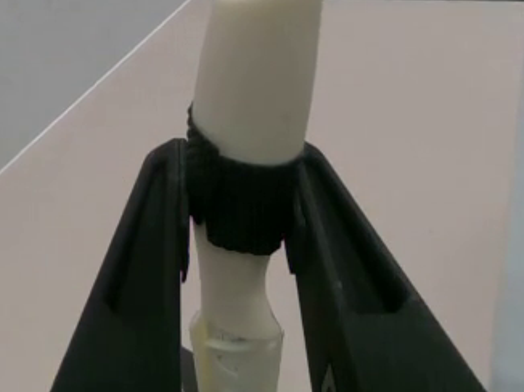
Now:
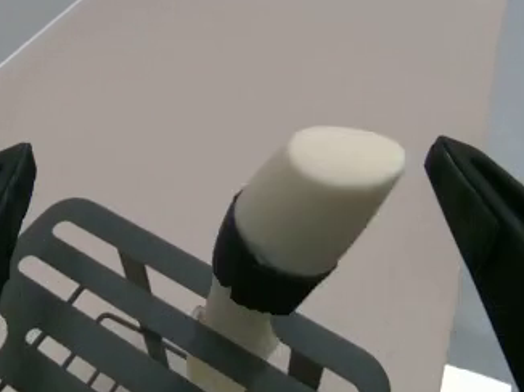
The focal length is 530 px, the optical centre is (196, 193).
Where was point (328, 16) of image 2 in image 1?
[350, 87]
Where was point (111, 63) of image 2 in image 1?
[142, 133]
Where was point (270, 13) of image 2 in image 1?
hidden
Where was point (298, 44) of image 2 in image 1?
[321, 114]
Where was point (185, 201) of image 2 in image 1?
hidden
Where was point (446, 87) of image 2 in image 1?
[467, 160]
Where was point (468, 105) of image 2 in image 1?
[490, 179]
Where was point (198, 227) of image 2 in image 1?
hidden
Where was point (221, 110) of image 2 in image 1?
hidden
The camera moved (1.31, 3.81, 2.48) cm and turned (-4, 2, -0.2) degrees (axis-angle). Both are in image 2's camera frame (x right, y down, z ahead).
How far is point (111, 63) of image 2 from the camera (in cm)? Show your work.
Same point in image 1: (142, 133)
Lens distortion: small
Corrected for the turn = (142, 133) rotated by (4, -2, 0.2) degrees = (123, 95)
Disparity in y = 95 − 63 = 32 px
Pixels from centre = 95 − 193 = -98 px
Depth = (focal length × move down − pixels from centre × move ahead) / disparity = (530 × 3.81 − (-98) × 2.48) / 32 = (2019.3 − (-243.04)) / 32 = 2262.34 / 32 = 70.7 cm
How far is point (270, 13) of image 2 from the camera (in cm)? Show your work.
Same point in image 1: hidden, so can't triangulate
Depth ≈ 73.8 cm
